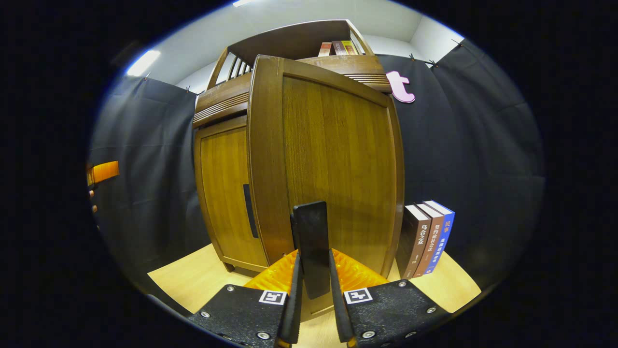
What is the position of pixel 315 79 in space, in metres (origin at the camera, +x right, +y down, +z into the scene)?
(0.006, -0.153, 0.172)

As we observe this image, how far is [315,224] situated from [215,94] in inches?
20.07

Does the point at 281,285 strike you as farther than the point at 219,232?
No

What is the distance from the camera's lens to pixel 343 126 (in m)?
0.205

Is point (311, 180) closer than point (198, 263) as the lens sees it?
Yes

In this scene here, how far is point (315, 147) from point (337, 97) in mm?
100

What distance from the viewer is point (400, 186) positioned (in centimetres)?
29.2

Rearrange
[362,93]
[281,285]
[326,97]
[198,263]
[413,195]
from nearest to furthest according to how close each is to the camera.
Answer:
1. [281,285]
2. [326,97]
3. [362,93]
4. [198,263]
5. [413,195]

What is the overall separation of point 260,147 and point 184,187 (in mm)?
1069

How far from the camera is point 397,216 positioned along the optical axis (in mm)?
300

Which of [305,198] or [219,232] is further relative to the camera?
[219,232]

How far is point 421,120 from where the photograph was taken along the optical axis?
68.6 centimetres

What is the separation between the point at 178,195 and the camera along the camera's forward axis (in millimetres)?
783

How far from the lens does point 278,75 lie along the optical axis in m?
0.147

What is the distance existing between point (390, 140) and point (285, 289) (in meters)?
0.318

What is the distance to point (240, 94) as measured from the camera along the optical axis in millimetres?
334

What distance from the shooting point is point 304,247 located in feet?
0.445

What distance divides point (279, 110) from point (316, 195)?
0.390ft

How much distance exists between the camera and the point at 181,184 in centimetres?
79.3

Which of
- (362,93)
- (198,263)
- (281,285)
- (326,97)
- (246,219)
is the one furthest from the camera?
(198,263)

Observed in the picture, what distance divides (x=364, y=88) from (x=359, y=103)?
0.157 feet

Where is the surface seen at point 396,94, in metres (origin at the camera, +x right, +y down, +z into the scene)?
(0.530, -0.580, 0.715)

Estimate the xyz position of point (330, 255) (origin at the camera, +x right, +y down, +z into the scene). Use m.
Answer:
(0.020, 0.087, 0.133)
